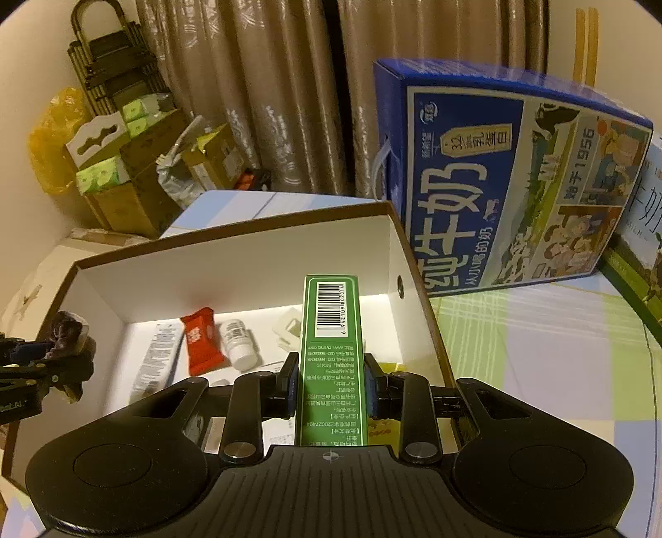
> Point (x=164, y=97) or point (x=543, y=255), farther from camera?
point (x=164, y=97)
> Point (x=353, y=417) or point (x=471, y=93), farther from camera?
point (x=471, y=93)
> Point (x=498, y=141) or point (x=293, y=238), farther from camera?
point (x=293, y=238)
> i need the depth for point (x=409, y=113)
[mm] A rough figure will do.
roughly 175 mm
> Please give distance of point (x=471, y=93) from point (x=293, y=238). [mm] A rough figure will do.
roughly 184 mm
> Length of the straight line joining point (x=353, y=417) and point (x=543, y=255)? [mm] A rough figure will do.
roughly 288 mm
